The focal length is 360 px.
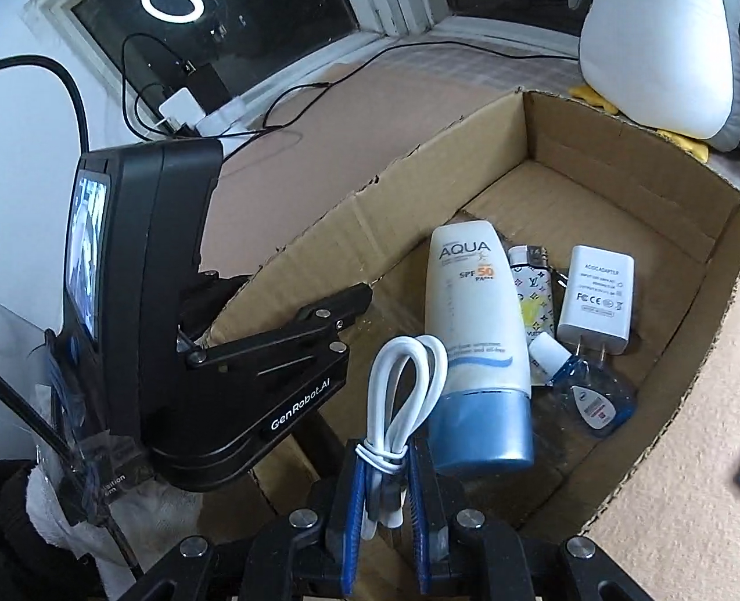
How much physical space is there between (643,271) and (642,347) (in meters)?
0.050

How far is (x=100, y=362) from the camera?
0.069 metres

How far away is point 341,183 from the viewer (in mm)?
293

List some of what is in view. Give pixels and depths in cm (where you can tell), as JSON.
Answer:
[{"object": "white AQUA sunscreen tube", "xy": [476, 331], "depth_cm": 14.8}, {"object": "cardboard box", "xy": [691, 361], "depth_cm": 9.3}, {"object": "small clear bottle", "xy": [588, 402]}, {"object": "coiled white cable", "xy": [402, 393]}, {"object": "white charger", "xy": [596, 299], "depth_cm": 14.4}]

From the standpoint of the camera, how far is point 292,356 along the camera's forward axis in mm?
137

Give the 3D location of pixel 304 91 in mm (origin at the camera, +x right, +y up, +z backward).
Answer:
(-94, 303, -447)

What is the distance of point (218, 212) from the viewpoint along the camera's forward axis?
341 millimetres

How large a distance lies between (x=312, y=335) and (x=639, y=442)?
0.135m

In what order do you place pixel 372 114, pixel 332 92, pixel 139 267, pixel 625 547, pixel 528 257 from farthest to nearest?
1. pixel 332 92
2. pixel 372 114
3. pixel 528 257
4. pixel 625 547
5. pixel 139 267

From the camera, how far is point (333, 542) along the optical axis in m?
0.065

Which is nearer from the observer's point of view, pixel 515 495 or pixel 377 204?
pixel 515 495

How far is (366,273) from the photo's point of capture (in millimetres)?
215

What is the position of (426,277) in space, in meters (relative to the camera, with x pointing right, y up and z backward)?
(0.033, 0.014, -0.211)

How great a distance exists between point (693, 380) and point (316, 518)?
0.407 ft

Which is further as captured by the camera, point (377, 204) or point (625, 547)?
point (377, 204)

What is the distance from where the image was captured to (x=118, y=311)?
0.070m

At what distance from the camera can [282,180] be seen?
12.91 inches

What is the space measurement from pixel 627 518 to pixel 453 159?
21.8 cm
